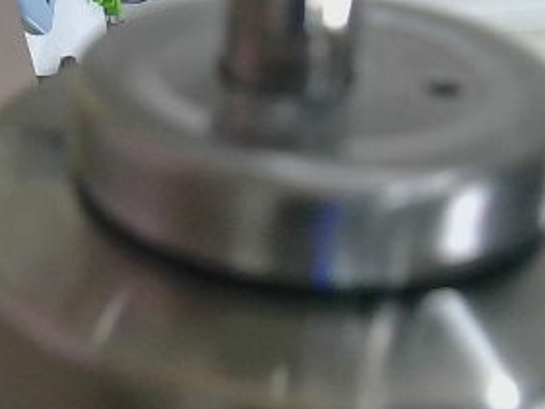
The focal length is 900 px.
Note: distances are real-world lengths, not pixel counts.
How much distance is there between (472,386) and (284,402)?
0.063 m

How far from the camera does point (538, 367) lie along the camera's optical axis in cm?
30.0

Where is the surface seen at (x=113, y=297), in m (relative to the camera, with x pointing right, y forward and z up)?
(-0.048, 0.269, -0.028)

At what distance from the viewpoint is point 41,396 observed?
259mm

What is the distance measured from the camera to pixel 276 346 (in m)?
0.259

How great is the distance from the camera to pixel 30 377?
0.261m

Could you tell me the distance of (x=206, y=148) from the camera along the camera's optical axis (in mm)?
289

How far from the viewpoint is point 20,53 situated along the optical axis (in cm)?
60.6

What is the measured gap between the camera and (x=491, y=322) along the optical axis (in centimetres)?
30.4

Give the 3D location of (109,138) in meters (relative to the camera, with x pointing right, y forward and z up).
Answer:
(-0.055, 0.300, 0.022)

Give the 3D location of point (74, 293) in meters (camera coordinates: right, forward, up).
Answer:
(-0.061, 0.271, -0.027)

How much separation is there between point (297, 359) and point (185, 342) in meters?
0.032

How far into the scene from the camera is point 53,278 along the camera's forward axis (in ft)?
0.915

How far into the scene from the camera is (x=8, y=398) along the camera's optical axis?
0.880 feet
